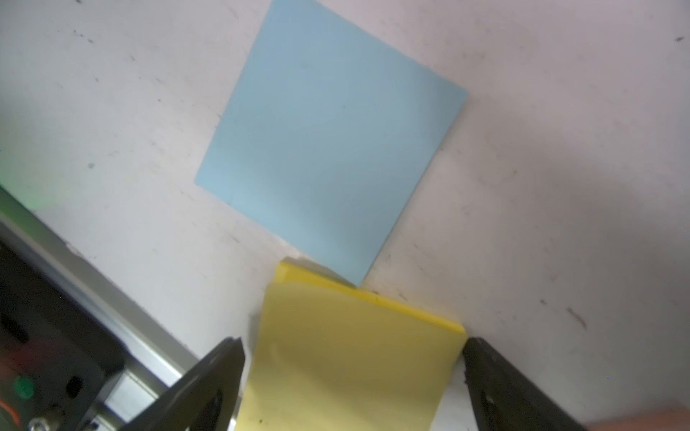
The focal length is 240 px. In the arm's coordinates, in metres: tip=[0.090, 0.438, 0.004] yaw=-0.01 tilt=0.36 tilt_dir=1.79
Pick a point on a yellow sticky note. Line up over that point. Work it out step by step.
Yellow sticky note: at (351, 372)
Going straight down, the gripper lands at: (347, 352)
Offset right in the image ≈ 0.002 m
Offset up in the image ≈ -0.003 m
Image right, in the arm's axes = (cos(yaw), sin(yaw)) = (cos(-0.01), sin(-0.01)) = (1.000, -0.010)
Image up, in the arm's axes = (-sin(yaw), cos(yaw)) = (0.010, 1.000)
Move = offset right × image right + offset up × image up = 0.002 × (1.000, -0.010) + (-0.003) × (0.010, 1.000) = (0.002, -0.003) m
Goal = tip + move = (0.090, 0.438) + (0.002, -0.003) = (0.092, 0.435) m
Length of the move = √(0.002² + (-0.003)²) = 0.004 m
Lined up already (within 0.02 m)? 0.004 < 0.02, so yes
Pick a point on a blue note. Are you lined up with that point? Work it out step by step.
Blue note: at (328, 148)
Going straight down, the gripper lands at: (347, 352)
Offset right in the image ≈ -0.007 m
Offset up in the image ≈ 0.073 m
Image right, in the arm's axes = (cos(yaw), sin(yaw)) = (cos(-0.01), sin(-0.01)) = (1.000, -0.010)
Image up, in the arm's axes = (-sin(yaw), cos(yaw)) = (0.010, 1.000)
Move = offset right × image right + offset up × image up = -0.007 × (1.000, -0.010) + 0.073 × (0.010, 1.000) = (-0.006, 0.073) m
Goal = tip + move = (0.090, 0.438) + (-0.006, 0.073) = (0.084, 0.511) m
Length of the move = √((-0.006)² + 0.073²) = 0.073 m
Lined up (within 0.02 m)? 0.073 ≥ 0.02, so no
